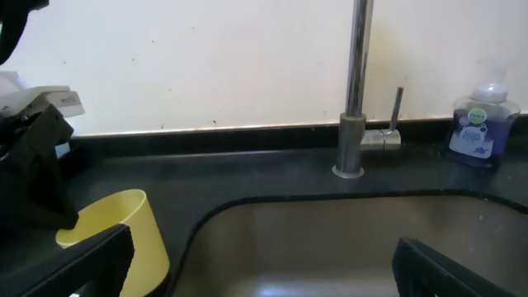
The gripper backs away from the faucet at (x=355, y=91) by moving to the left.
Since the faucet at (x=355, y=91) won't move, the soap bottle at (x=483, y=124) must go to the left in the image to meet it.
